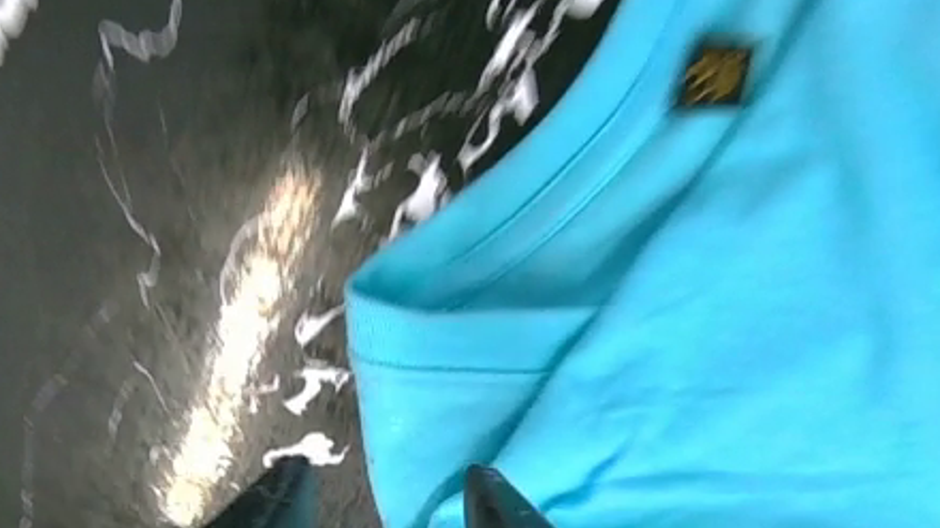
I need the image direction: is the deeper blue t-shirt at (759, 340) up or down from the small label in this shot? Down.
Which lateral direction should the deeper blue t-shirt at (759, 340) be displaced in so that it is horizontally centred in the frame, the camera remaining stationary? Left.
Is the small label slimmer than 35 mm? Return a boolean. True
